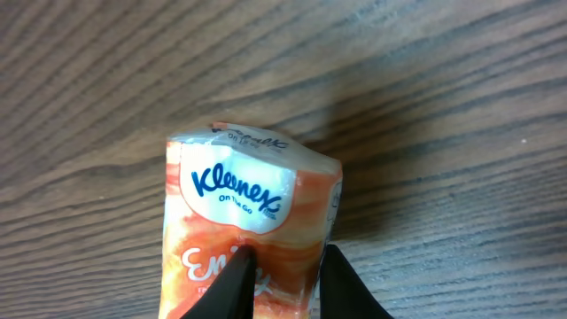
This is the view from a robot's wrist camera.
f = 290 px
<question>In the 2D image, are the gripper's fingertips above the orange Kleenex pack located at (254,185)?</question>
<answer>No.</answer>
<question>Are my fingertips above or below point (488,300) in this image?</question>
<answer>The fingertips appear above point (488,300) in the image.</answer>
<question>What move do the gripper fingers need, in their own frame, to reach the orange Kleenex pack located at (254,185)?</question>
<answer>The displacement from the fingertips to the orange Kleenex pack in the end-effector frame is 0.3 inches left, 1.2 inches up and 0.0 inches back.</answer>
